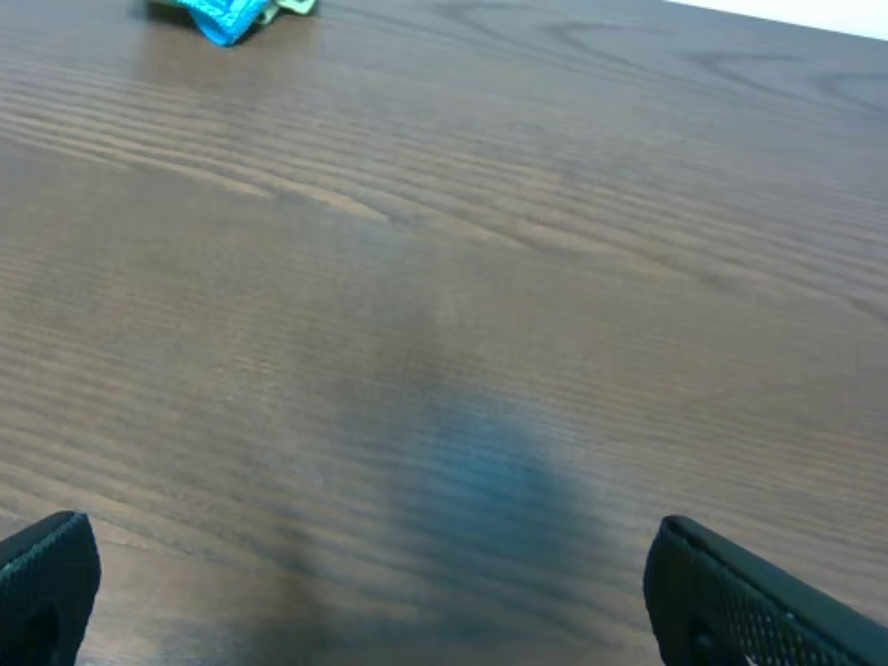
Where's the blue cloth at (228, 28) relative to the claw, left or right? left
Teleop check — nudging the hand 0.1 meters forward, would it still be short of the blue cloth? Yes.
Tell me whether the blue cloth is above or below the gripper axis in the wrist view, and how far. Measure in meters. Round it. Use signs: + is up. 0.08
